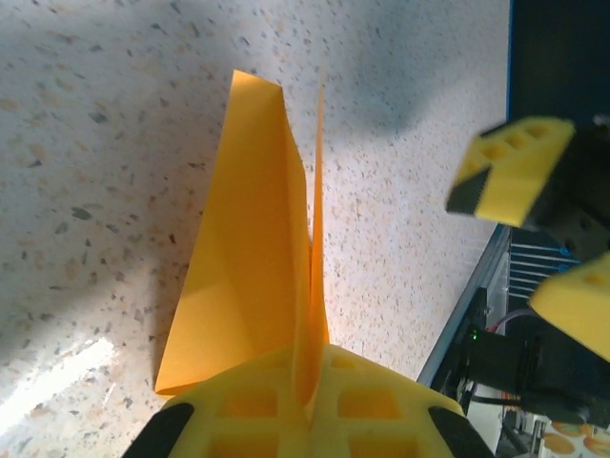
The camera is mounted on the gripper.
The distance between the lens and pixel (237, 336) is 134 mm.
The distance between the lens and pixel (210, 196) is 128 mm.
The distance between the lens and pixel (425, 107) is 287 mm.
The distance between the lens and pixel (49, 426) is 99 mm.
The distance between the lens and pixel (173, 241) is 123 mm.
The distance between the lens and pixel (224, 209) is 130 mm.
